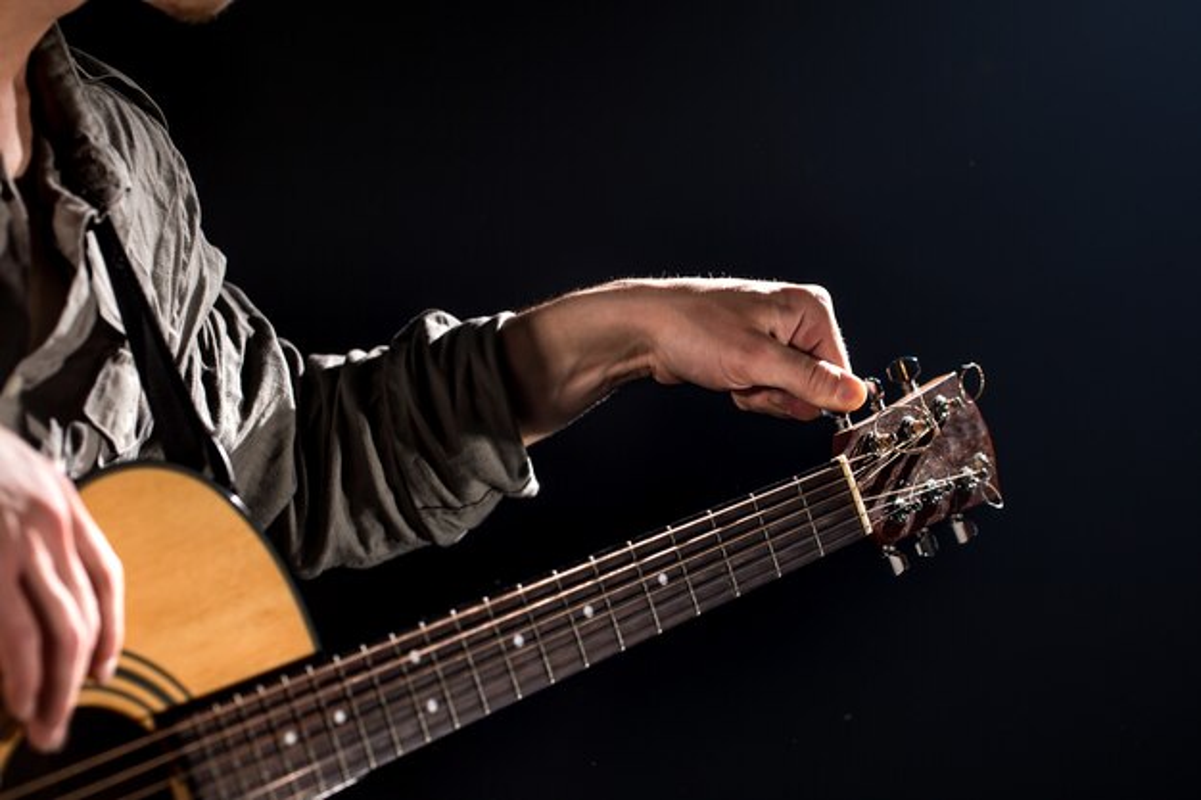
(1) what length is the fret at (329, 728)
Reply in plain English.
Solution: around 56 mm
